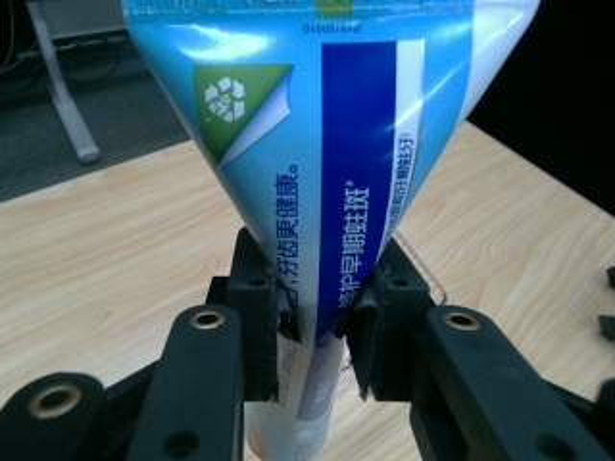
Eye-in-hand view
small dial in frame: NO
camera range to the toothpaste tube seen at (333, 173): 7 cm
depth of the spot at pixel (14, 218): 38 cm
